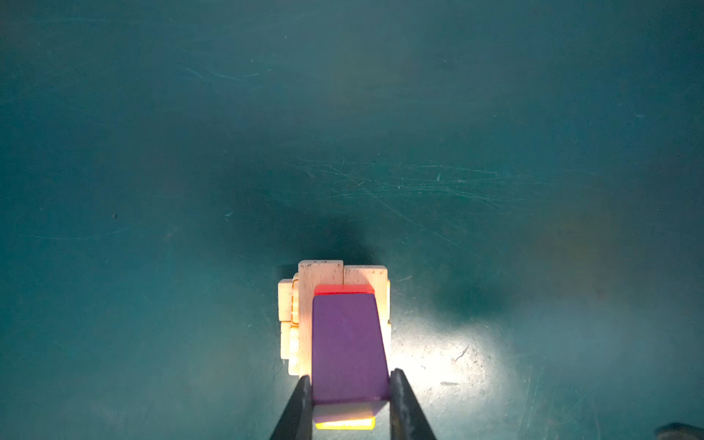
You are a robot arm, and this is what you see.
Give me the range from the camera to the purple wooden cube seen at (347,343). Its depth is about 10.4cm.
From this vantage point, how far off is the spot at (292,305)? It's about 15.4cm away.
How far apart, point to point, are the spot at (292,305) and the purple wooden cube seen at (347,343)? Looks like 6.1cm.
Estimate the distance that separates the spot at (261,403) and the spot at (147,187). I'd say 16.6cm.
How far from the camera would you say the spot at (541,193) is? Maybe 17.7cm.
